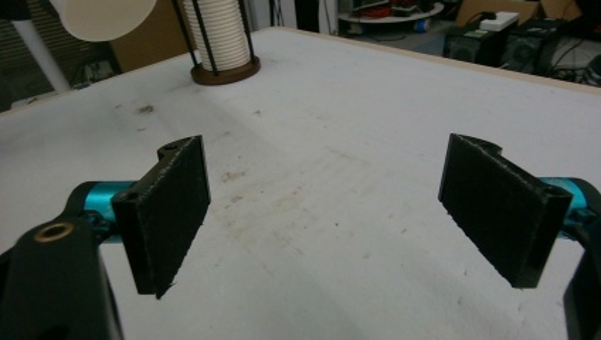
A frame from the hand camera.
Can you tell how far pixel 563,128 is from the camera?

26.8 centimetres

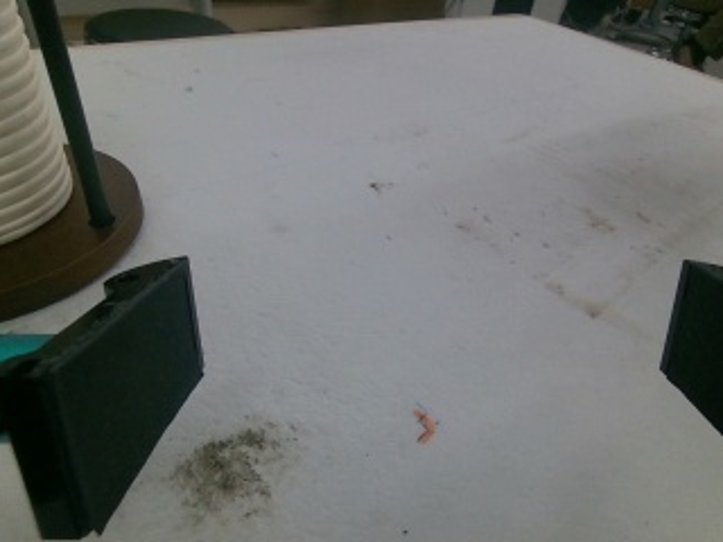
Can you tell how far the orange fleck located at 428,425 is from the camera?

14.1 centimetres

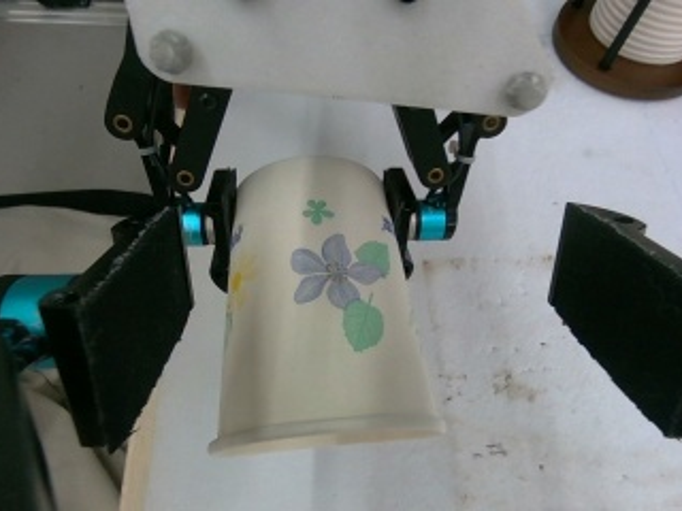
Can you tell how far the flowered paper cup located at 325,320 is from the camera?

10.3 centimetres

